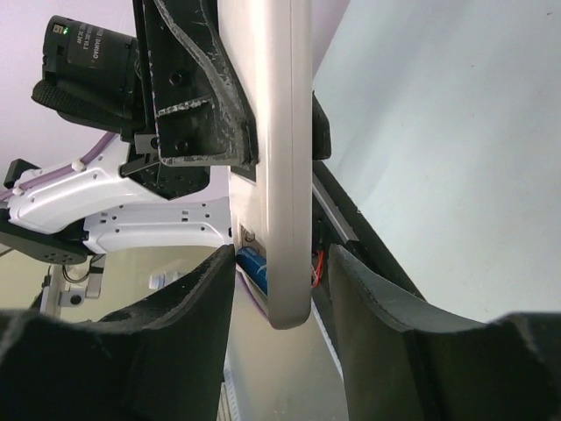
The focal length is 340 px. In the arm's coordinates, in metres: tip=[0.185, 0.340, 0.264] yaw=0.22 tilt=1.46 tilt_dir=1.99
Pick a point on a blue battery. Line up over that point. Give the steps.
Blue battery: pixel (250, 260)
Going straight down, the gripper lands at: (281, 251)
Gap right in the image ≈ 0.009 m (measured parallel to the ground, though from here the point appears left of the landing spot)
Gap up in the image ≈ -0.010 m
Image right, in the arm's axes = (cos(yaw), sin(yaw)) = (cos(0.22), sin(0.22)) = (0.976, 0.218)
Image up, in the arm's axes = (-sin(yaw), cos(yaw)) = (-0.218, 0.976)
Move = gap right * image right + gap up * image up = 0.009 * (0.976, 0.218) + (-0.010) * (-0.218, 0.976) = (0.011, -0.008) m
New position = tip + move = (0.185, 0.340) + (0.011, -0.008) = (0.196, 0.332) m
Length of the move = sqrt(0.011^2 + (-0.008)^2) = 0.014 m
Lined up before moving (within 0.02 m)? 0.014 < 0.02, so yes
